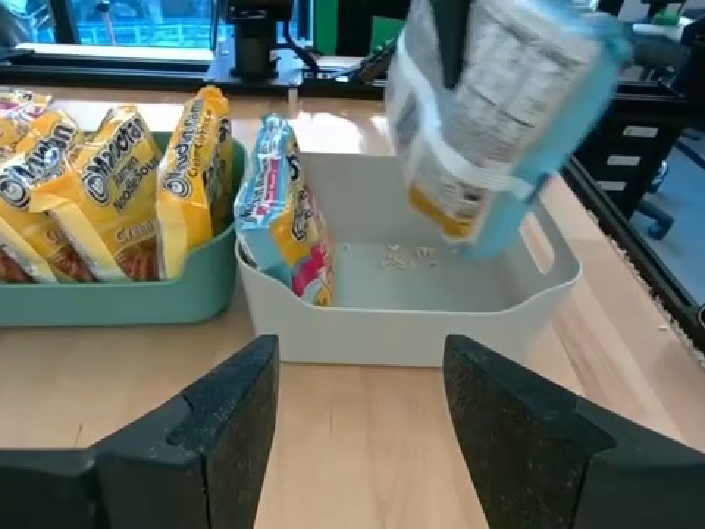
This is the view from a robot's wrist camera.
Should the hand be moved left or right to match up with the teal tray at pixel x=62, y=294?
Pretty sure it's left.
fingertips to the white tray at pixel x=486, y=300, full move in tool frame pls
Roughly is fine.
Go 12 cm to the right, 9 cm down and 24 cm forward.
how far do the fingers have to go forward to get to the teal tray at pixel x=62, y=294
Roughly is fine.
Approximately 17 cm.
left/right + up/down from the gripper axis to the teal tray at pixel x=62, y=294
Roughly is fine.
The in-plane displacement from the gripper axis to the teal tray at pixel x=62, y=294 amounts to 16 cm to the left and 6 cm down.
